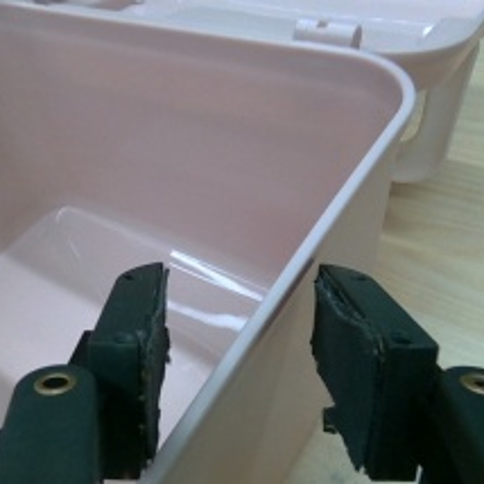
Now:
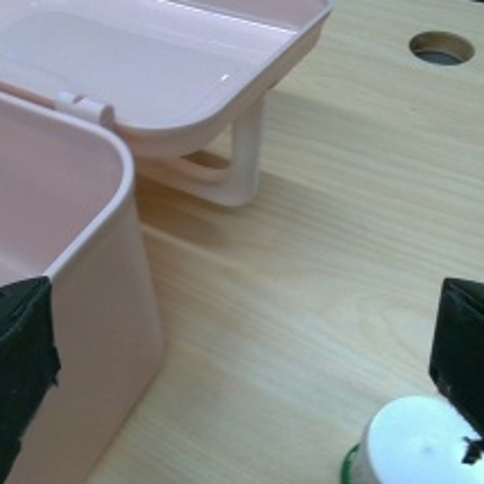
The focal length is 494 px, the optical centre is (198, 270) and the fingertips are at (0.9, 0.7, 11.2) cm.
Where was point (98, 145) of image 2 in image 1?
[356, 72]
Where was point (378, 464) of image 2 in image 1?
out of view
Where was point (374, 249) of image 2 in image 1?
out of view
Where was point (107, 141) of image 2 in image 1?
[373, 64]
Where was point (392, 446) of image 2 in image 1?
out of view
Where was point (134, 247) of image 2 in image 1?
[383, 198]
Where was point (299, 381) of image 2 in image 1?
out of view
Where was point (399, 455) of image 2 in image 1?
out of view
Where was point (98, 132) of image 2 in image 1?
[357, 55]
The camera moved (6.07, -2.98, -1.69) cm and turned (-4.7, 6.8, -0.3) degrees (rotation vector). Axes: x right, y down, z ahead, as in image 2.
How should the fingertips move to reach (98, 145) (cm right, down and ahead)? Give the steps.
In image 1: (356, 72)
Lens distortion: small
Without the rotation = (356, 72) rotated by (4.7, -6.8, 0.3) degrees = (299, 31)
Parallax in x = 299 - 98 = 201 px
Pixels from centre = 299 - 198 = 101 px
Depth = (focal length · move right - pixels from centre · move ahead) / parallax = (494 · 6.07 - 101 · (-1.69)) / 201 = (2998.58 - (-170.69)) / 201 = 3169.27 / 201 = 15.8 cm
Right of the camera = (x - centre x) · depth / focal length = (98 - 198) · 15.8 / 494 = -3.2 cm
Down from the camera = (y - centre y) · depth / focal length = (145 - 270) · 15.8 / 494 = -4.0 cm
Offset = (right, down, depth) - fingertips = (-3.2, -4.0, 15.8) - (0.9, 0.7, 11.2) = (-4.1, -4.7, 4.6) cm
If I closed now, would that point be between the fingertips? no
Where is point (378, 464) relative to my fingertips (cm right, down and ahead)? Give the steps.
In image 1: out of view, so can't triangulate
Depth ≈ 16.3 cm
Right of the camera = (x - centre x) · depth / focal length = (378 - 198) · 16.3 / 494 = 5.9 cm
Down from the camera = (y - centre y) · depth / focal length = (464 - 270) · 16.3 / 494 = 6.4 cm
Offset = (right, down, depth) - fingertips = (5.9, 6.4, 16.3) - (0.9, 0.7, 11.2) = (5.0, 5.7, 5.1) cm
If I closed now, would that point be between the fingertips? no
